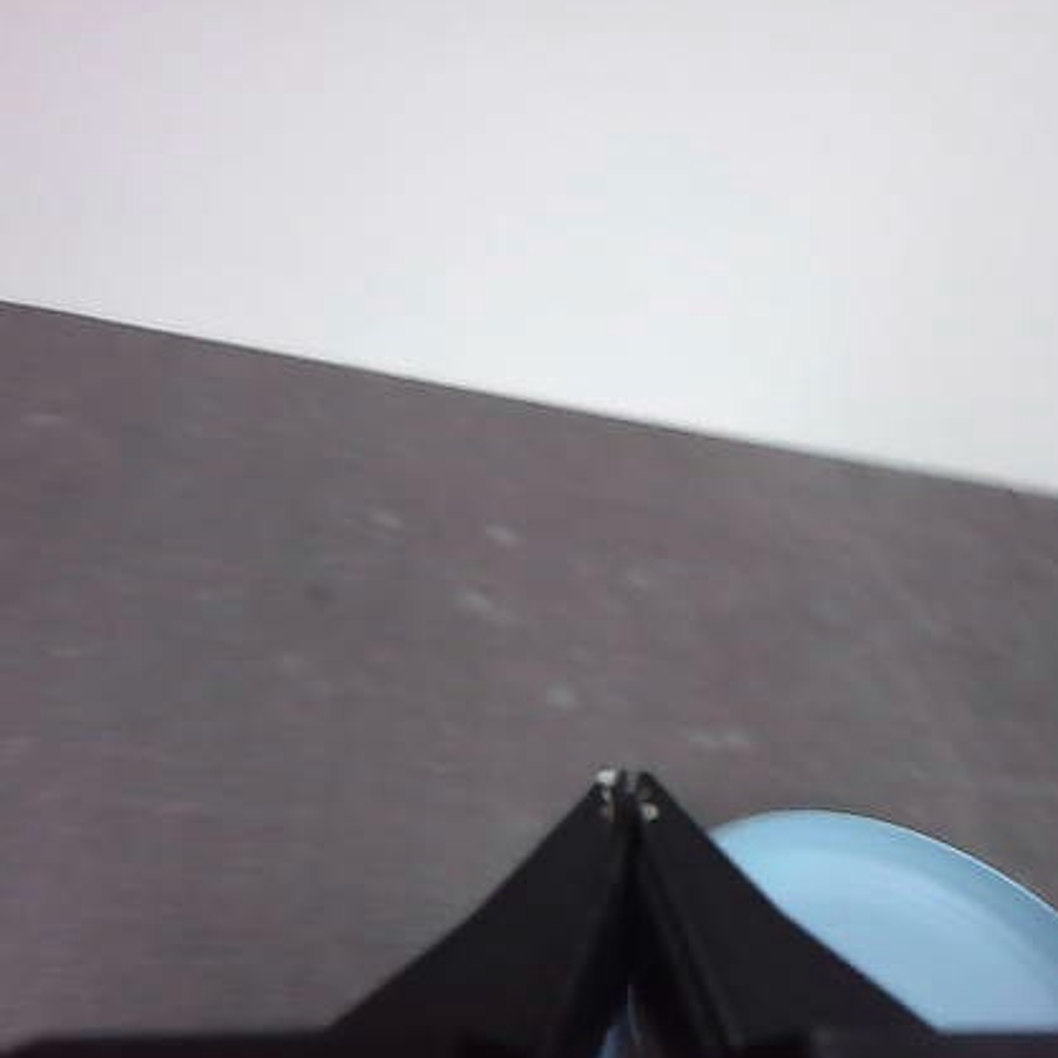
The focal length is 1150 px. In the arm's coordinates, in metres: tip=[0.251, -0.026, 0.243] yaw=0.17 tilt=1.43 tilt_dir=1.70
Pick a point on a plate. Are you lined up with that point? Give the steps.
Plate: at (912, 922)
Where the gripper would land if it went straight down: below the picture
Gap right in the picture ≈ 0.179 m
Gap up in the picture ≈ 0.239 m
Picture right, in the arm's axes = (cos(yaw), sin(yaw)) = (cos(0.17), sin(0.17)) = (0.986, 0.169)
Picture up, in the arm's axes = (-sin(yaw), cos(yaw)) = (-0.169, 0.986)
Move = gap right * picture right + gap up * picture up = 0.179 * (0.986, 0.169) + 0.239 * (-0.169, 0.986) = (0.136, 0.266) m
Goal = tip + move = (0.251, -0.026) + (0.136, 0.266) = (0.387, 0.240) m
Length of the move = sqrt(0.136^2 + 0.266^2) = 0.299 m
Lined up (within 0.02 m)? 0.299 >= 0.02, so no
